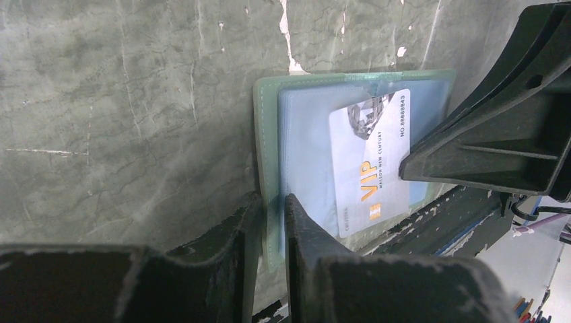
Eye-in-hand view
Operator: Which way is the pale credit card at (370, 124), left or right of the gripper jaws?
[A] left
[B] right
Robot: [B] right
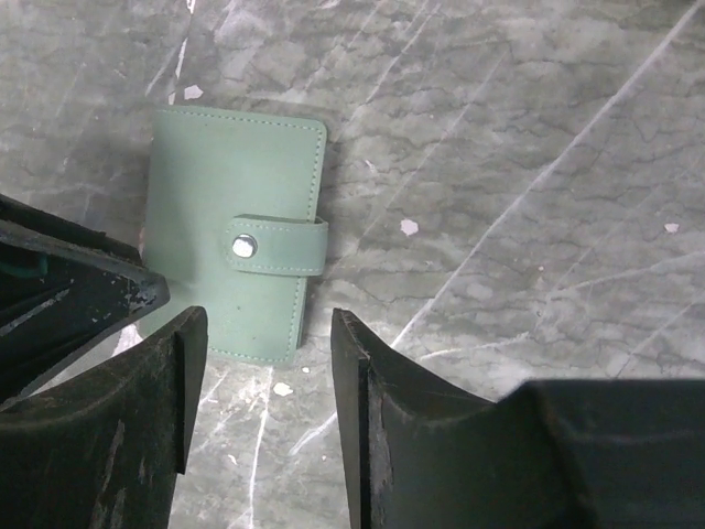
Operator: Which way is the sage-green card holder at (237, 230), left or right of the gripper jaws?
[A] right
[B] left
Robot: [B] left
